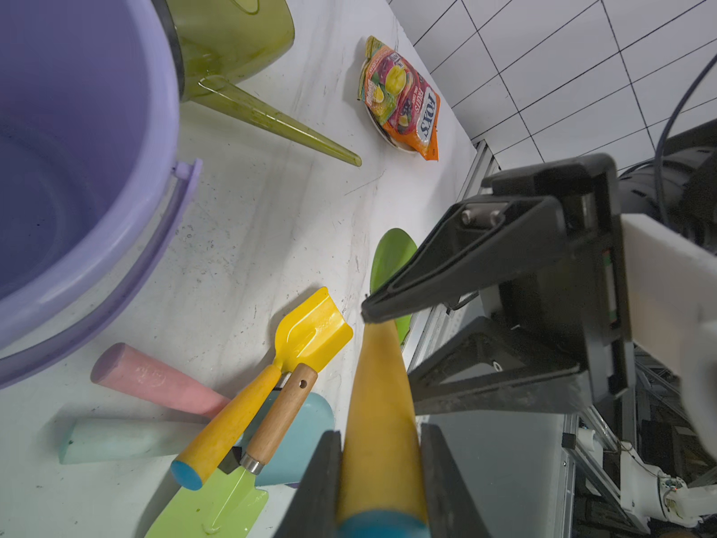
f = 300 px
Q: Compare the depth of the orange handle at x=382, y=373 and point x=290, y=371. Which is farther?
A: Point x=290, y=371 is the more distant one.
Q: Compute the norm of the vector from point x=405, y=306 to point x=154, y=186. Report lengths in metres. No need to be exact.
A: 0.11 metres
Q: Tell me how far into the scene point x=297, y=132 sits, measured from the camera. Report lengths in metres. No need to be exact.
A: Its depth is about 0.28 metres.
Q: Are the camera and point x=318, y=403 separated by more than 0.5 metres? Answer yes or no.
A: No
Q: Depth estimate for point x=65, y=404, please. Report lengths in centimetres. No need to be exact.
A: Approximately 22 centimetres.
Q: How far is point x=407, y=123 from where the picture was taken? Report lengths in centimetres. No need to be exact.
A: Roughly 46 centimetres from the viewpoint.
